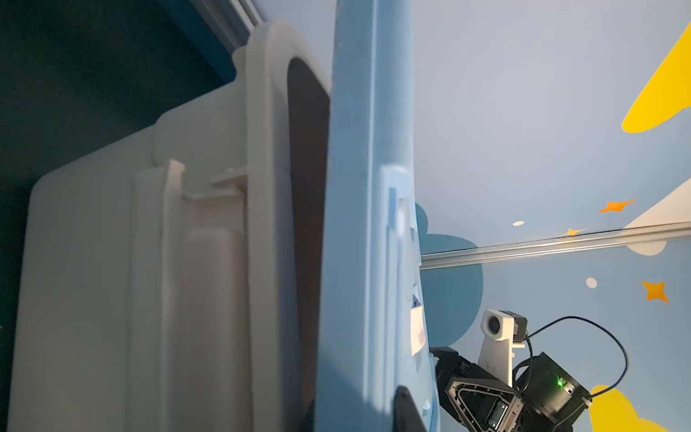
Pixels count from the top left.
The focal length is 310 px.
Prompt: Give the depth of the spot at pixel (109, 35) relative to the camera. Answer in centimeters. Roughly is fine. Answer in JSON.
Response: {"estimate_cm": 23}

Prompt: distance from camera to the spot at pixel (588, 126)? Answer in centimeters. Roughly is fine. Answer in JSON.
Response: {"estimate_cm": 44}

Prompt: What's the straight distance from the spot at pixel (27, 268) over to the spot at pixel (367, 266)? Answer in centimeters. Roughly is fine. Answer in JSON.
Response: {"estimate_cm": 20}

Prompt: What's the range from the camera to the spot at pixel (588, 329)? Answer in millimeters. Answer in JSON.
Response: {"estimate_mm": 773}

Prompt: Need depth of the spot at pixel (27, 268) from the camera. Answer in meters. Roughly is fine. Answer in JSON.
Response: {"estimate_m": 0.17}

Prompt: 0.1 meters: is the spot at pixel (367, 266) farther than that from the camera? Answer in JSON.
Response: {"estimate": false}

